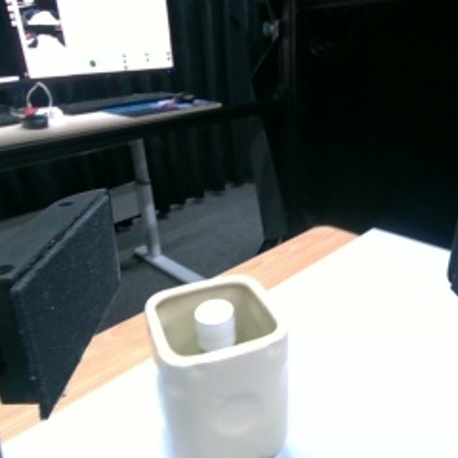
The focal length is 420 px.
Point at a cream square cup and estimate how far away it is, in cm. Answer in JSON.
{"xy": [222, 386], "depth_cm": 24.0}
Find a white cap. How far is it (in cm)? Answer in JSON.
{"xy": [216, 329], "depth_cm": 27.0}
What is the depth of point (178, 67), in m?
2.308
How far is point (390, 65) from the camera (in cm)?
126.6
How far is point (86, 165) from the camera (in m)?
2.011
